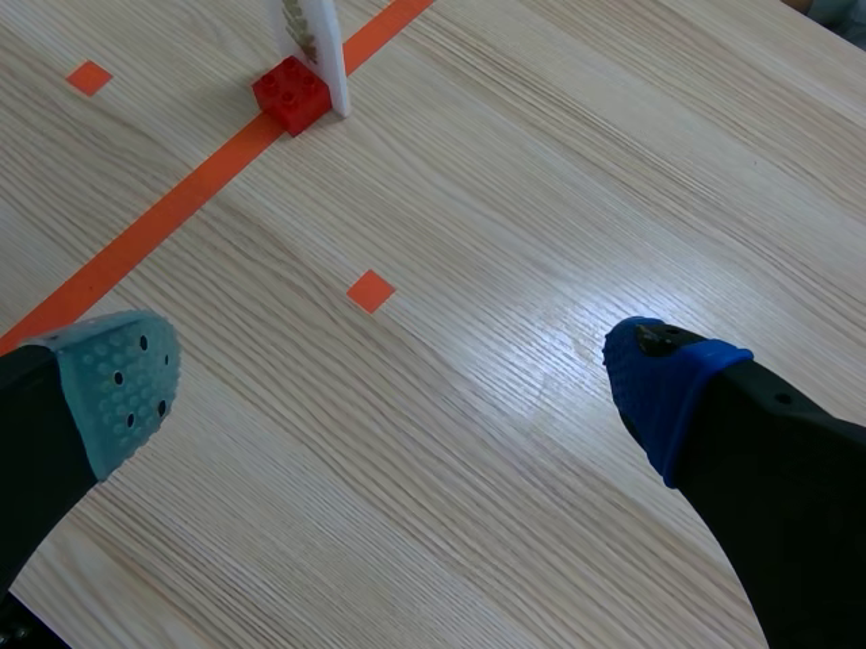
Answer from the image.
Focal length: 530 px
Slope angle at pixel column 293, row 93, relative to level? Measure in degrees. 10
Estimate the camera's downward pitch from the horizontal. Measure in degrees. 71
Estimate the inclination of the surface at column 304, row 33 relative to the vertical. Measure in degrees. 2
